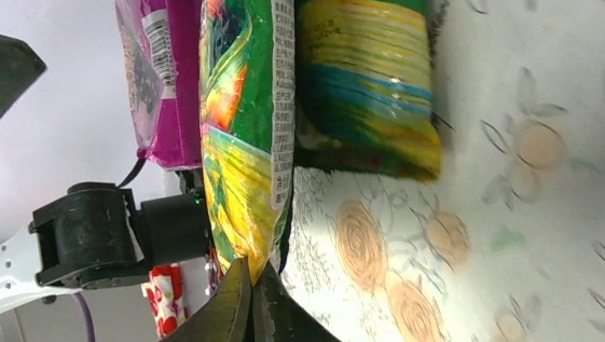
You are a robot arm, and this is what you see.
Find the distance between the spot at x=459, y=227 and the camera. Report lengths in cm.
14.4 cm
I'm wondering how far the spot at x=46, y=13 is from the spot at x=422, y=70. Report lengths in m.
0.556 m
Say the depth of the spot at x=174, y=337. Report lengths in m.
0.080 m
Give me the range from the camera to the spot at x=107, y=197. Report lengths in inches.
14.8 in
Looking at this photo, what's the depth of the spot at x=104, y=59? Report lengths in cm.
60.6 cm
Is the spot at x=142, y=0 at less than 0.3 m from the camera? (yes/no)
yes
